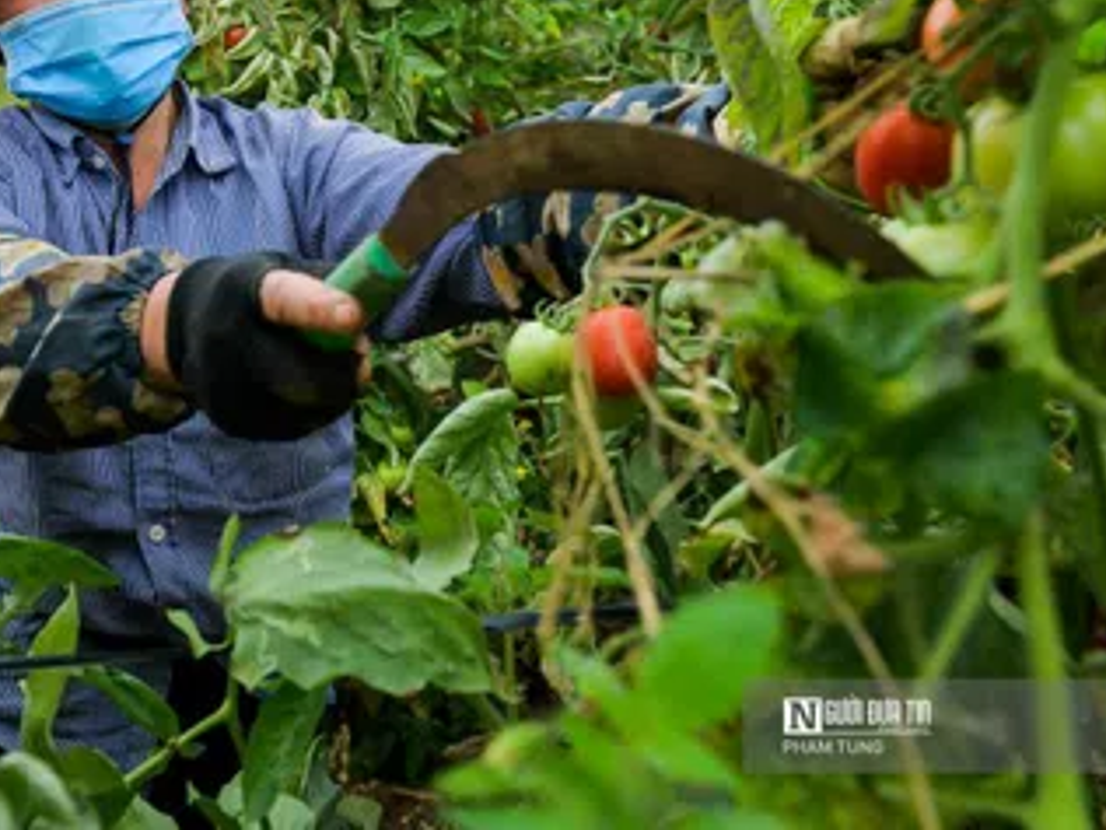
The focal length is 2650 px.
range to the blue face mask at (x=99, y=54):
7.1ft
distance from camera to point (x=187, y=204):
7.2ft
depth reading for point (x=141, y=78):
7.1ft
